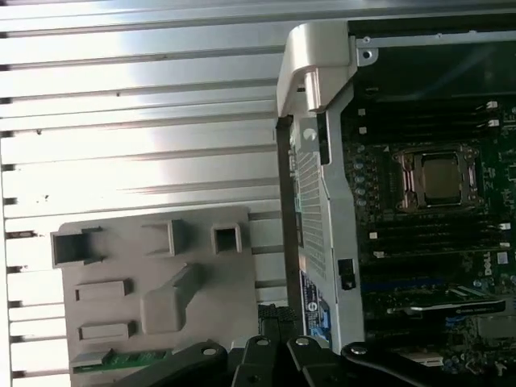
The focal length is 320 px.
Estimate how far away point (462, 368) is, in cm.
35.4
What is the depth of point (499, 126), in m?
0.366
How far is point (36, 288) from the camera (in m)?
0.365
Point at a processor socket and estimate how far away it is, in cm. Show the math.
Position in the image: (439, 177)
Opposite edges: (402, 181), (475, 176)
Span in the image = sqrt((475 - 402)**2 + (181 - 176)**2) = 73 px
Real span ~ 8.5 cm
Depth = focal length * real span / span in the image = 320 * 8.5 / 73 = 37.3 cm
